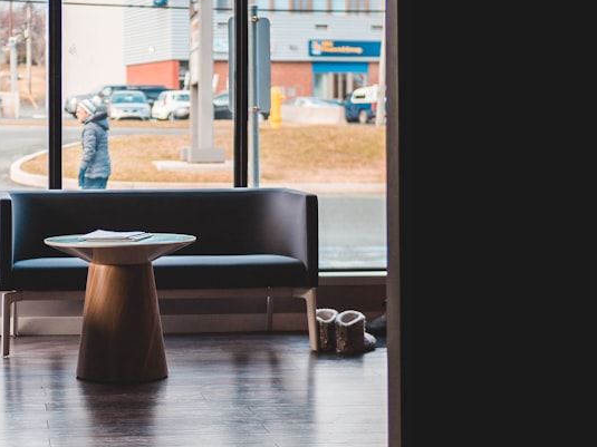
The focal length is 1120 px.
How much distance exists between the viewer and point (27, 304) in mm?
6563

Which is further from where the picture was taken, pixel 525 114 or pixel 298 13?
pixel 298 13

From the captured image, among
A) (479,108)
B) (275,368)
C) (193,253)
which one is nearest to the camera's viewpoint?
(479,108)

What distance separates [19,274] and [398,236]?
3.69m

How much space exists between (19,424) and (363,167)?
3320 millimetres

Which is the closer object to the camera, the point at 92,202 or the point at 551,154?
the point at 551,154

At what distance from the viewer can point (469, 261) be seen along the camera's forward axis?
2.66 metres

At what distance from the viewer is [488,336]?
2.67 meters

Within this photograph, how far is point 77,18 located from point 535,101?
4.63 m

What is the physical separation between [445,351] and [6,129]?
463cm

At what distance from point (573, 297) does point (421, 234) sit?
37 cm

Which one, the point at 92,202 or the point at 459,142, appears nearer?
the point at 459,142

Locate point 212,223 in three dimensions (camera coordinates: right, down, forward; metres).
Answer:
(-0.52, 0.00, 6.71)

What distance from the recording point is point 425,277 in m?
2.67

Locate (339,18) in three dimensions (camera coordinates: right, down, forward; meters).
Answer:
(0.26, -1.29, 7.04)

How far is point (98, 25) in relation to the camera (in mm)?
6744

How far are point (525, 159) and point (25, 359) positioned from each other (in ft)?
12.5

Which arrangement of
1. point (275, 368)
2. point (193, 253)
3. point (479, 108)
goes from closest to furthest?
point (479, 108) < point (275, 368) < point (193, 253)

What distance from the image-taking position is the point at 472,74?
8.60 feet

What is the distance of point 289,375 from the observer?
5.46 metres

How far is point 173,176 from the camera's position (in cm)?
693

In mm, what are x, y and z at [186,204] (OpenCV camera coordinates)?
(-669, -113, 6692)

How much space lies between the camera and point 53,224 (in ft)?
21.4
